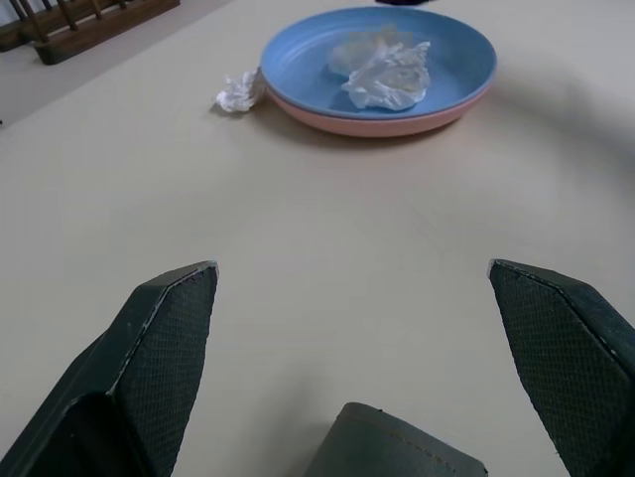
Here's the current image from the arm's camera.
The distance between the lens and the case at [396, 447] is 5 in.
From where the picture was taken, the small white wad at [238, 91] is about 13 in away.
The z-distance from the camera to the pink plate at [378, 124] is 10 in.
The spot at [18, 29] sits 18 in from the camera.
Depth-wise, of the spot at [78, 21] and the spot at [309, 415], the nearer is the spot at [309, 415].
The spot at [537, 270] lies at roughly 3 in from the camera.
